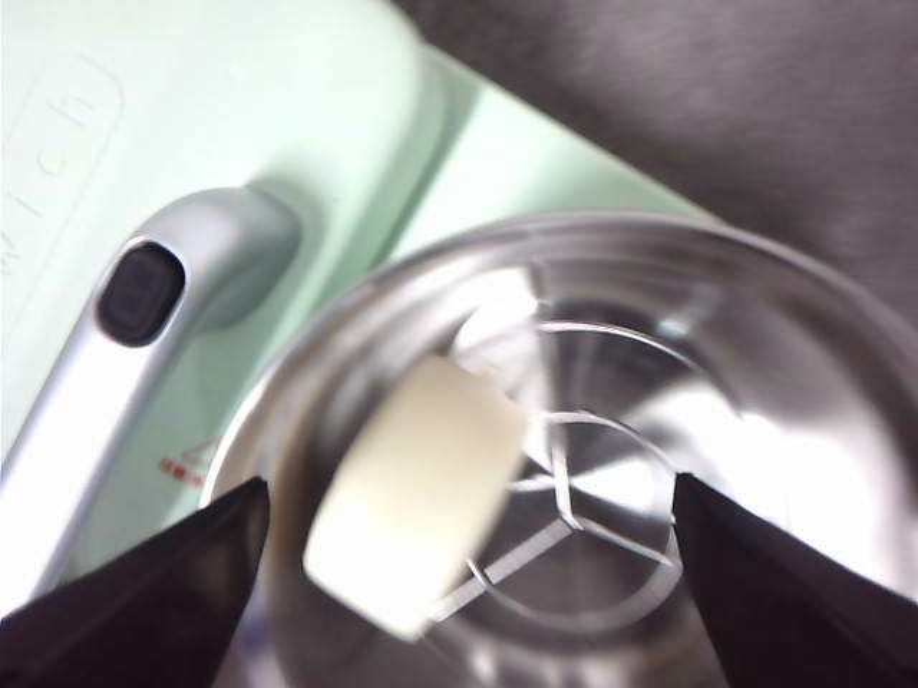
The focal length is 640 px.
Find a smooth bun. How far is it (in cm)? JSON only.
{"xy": [412, 495], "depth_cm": 13.4}
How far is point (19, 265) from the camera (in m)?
0.18
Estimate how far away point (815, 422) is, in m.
0.14
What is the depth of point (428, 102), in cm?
17.1
